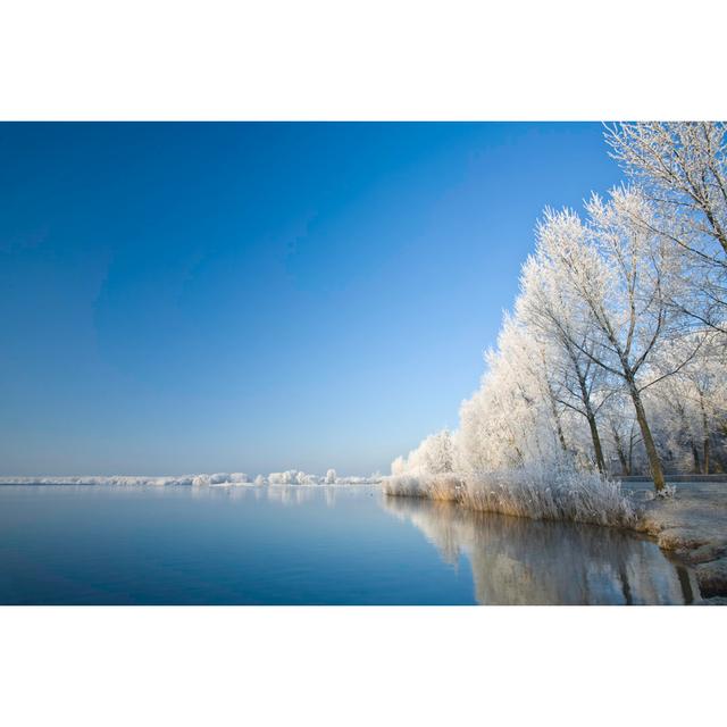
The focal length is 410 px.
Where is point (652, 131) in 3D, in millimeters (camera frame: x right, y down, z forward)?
(5190, -4171, 7363)

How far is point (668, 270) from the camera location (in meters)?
9.09

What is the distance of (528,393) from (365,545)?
968 cm

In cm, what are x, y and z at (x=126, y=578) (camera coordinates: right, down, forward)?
(-349, 317, 604)

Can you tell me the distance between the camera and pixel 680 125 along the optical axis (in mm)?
7219

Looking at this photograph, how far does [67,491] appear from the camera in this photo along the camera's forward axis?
4381 cm

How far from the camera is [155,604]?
4.94 m

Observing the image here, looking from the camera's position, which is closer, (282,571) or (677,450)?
(282,571)

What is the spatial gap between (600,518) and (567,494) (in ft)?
3.10

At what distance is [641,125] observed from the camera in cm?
744

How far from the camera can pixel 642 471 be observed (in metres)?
28.1

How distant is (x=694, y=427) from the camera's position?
22516mm

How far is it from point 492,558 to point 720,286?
6.44 meters

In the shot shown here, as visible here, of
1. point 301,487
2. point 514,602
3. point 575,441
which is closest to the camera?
point 514,602

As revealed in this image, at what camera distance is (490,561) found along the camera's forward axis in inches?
256

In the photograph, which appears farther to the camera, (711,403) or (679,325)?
(711,403)

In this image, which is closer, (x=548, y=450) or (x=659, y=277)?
(x=659, y=277)

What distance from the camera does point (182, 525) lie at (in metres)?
12.9

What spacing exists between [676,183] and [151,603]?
10.5 m

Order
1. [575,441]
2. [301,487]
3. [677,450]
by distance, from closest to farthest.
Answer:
[575,441] → [677,450] → [301,487]

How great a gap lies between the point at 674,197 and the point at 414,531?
9.30 m

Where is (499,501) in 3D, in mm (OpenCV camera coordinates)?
(4401, 4475, 13297)

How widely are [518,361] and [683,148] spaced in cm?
988
